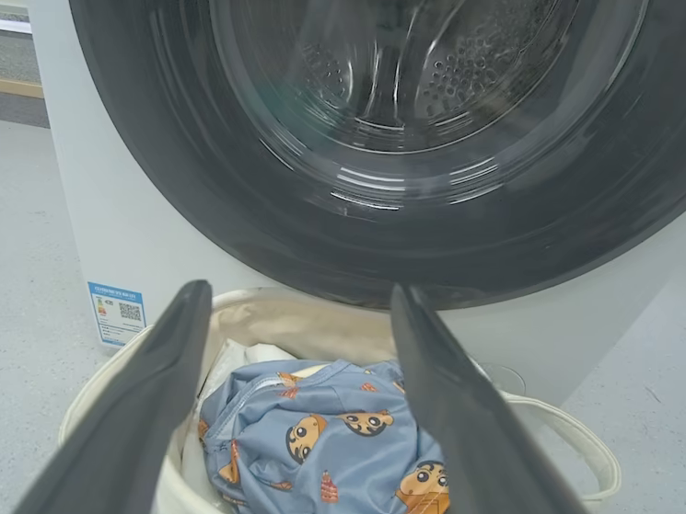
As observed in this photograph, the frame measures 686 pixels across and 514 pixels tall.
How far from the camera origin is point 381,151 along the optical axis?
0.400m

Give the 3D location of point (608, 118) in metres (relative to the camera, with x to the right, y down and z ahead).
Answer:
(0.183, -0.096, 0.318)

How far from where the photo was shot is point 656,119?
0.303 m

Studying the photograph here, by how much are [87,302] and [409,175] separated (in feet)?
1.669

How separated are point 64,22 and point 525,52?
0.350 meters

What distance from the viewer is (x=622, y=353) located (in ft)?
2.457

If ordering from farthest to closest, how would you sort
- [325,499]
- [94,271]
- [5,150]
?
1. [5,150]
2. [94,271]
3. [325,499]

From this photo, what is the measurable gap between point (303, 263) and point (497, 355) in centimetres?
25.1

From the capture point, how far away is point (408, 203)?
1.277ft

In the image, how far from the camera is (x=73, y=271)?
26.31 inches

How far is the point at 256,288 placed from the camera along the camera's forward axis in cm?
44.0

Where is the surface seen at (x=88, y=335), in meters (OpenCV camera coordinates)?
(-0.346, 0.107, 0.590)

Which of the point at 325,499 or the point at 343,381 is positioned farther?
the point at 343,381

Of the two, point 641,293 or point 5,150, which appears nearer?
point 641,293

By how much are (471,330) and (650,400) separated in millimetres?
406

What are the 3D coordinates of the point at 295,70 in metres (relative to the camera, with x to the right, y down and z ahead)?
(-0.040, -0.152, 0.360)

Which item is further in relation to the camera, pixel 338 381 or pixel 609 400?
pixel 609 400

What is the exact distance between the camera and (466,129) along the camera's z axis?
386mm

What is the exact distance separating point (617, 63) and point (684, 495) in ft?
1.827

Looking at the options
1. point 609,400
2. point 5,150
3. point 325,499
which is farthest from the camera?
point 5,150

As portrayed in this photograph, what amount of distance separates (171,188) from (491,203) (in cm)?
25.6

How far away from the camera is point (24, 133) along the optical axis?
3.047 feet

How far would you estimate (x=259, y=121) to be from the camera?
36.7cm
